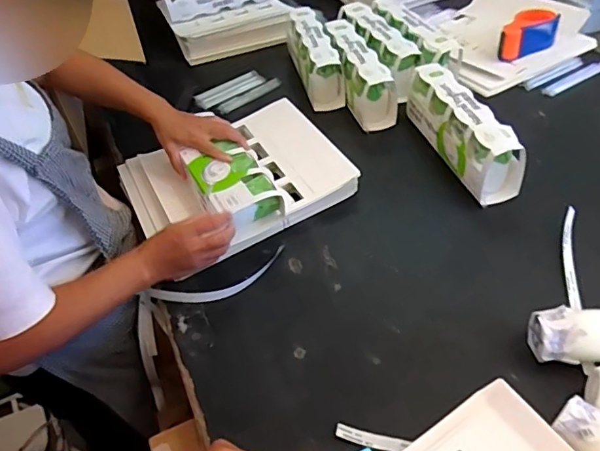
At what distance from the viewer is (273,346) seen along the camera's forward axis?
628 millimetres

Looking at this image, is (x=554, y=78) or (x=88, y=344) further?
(x=554, y=78)

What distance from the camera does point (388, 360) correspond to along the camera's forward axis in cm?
60.4

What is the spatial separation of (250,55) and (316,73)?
0.28 meters

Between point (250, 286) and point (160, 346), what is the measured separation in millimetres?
166

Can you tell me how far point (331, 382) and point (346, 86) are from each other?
1.872ft

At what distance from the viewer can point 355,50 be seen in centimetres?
93.3

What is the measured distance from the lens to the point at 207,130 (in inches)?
30.84

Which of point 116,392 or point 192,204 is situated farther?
point 192,204

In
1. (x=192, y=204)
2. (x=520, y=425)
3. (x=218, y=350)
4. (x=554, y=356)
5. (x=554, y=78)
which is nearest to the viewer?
(x=520, y=425)

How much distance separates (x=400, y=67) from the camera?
93.0 cm

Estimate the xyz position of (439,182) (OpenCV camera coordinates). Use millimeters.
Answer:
(223, -69, 813)

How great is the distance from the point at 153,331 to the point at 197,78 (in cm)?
66.1

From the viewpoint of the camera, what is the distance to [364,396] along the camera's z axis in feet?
1.88

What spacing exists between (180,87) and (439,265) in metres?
0.75

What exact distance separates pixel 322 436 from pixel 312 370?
0.258ft

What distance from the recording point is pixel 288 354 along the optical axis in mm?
620

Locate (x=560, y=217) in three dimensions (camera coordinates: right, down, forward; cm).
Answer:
(36.4, -1.1, 70.9)

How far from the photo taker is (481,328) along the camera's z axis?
24.71 inches

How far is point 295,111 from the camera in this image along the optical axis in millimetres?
886

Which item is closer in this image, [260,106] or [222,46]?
[260,106]

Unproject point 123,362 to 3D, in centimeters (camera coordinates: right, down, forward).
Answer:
(-24.9, 19.3, 71.4)

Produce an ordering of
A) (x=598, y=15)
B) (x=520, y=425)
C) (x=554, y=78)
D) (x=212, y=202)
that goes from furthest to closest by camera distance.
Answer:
(x=598, y=15), (x=554, y=78), (x=212, y=202), (x=520, y=425)
